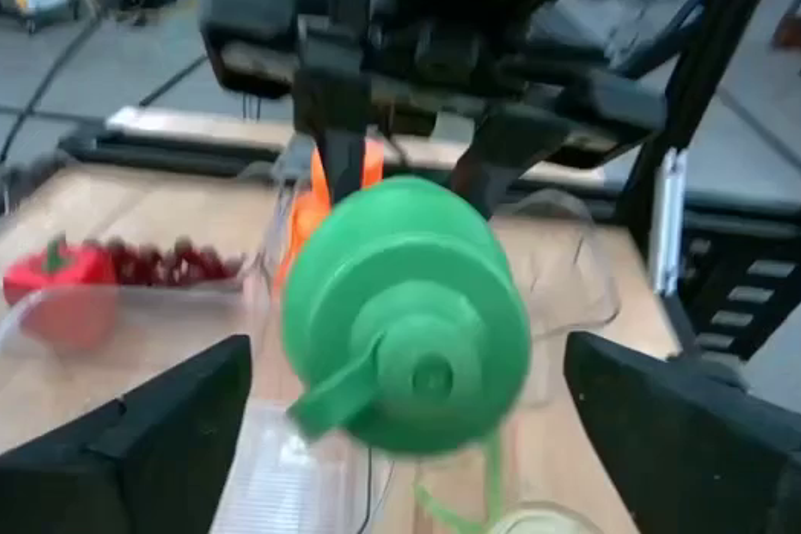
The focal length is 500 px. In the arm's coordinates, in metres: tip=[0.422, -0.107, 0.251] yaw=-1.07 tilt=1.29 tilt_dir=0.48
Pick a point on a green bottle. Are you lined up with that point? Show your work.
Green bottle: pixel (405, 322)
Where the gripper would land if it went straight down: (409, 349)
Gap right in the image ≈ 0.000 m
Gap up in the image ≈ 0.006 m
Image right, in the arm's axes = (cos(yaw), sin(yaw)) = (cos(-1.07), sin(-1.07)) = (0.480, -0.877)
Image up, in the arm's axes = (-sin(yaw), cos(yaw)) = (0.877, 0.480)
Move = gap right · image right + gap up · image up = 0.000 · (0.480, -0.877) + 0.006 · (0.877, 0.480) = (0.005, 0.003) m
New position = tip + move = (0.422, -0.107) + (0.005, 0.003) = (0.427, -0.104) m
Distance to move = √(0.005² + 0.003²) = 0.006 m
Lined up (within 0.02 m)? 0.006 < 0.02, so yes
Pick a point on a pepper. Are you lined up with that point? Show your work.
Pepper: pixel (69, 320)
Where the gripper would land if it went straight down: (409, 349)
Gap right in the image ≈ -0.214 m
Gap up in the image ≈ 0.192 m
Image right, in the arm's axes = (cos(yaw), sin(yaw)) = (cos(-1.07), sin(-1.07)) = (0.480, -0.877)
Image up, in the arm's axes = (-sin(yaw), cos(yaw)) = (0.877, 0.480)
Move = gap right · image right + gap up · image up = -0.214 · (0.480, -0.877) + 0.192 · (0.877, 0.480) = (0.066, 0.280) m
New position = tip + move = (0.422, -0.107) + (0.066, 0.280) = (0.488, 0.173) m
Distance to move = √(0.066² + 0.280²) = 0.288 m
Lined up (within 0.02 m)? 0.288 ≥ 0.02, so no
